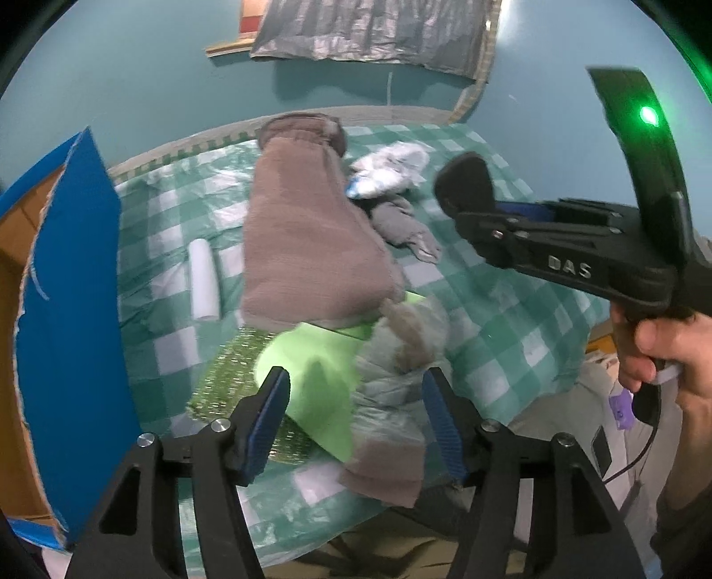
[request] what is distance between the point at 451,348 and the point at 553,243
In millimeters, please.
[reply] Around 126 millimetres.
[request] Given the point at 358,243 and the point at 443,243, return the one farther from the camera.
[reply] The point at 443,243 is the farther one.
[request] What's the distance to the point at 451,348 from the camera position? In millimeters, please.
[reply] I'd estimate 202 millimetres.
[request] hey which is further back, the point at 445,79 or the point at 553,243
[reply] the point at 445,79
